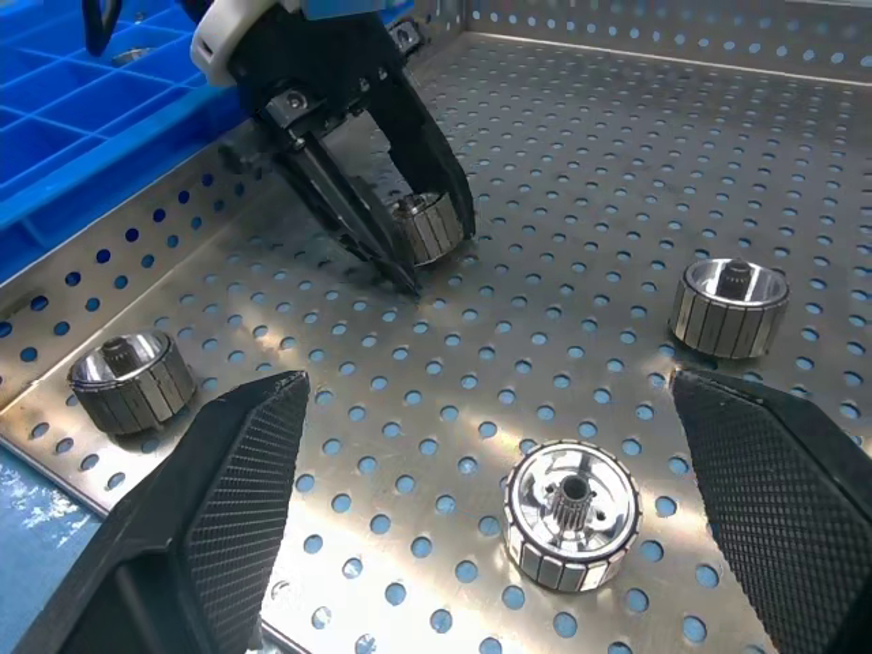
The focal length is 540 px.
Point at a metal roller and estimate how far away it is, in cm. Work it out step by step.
Position in the image: (730, 300)
Opposite edges: (715, 354), (742, 262)
Size in pixels = sqrt((742 - 715)^2 + (354 - 262)^2) = 96 px
Physical size ≈ 3.7 cm
Distance from the camera = focal length * physical size / size in pixels = 540 * 3.7 / 96 = 20.8 cm
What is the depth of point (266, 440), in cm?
8.0
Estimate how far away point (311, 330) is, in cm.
24.1
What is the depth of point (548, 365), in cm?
22.0
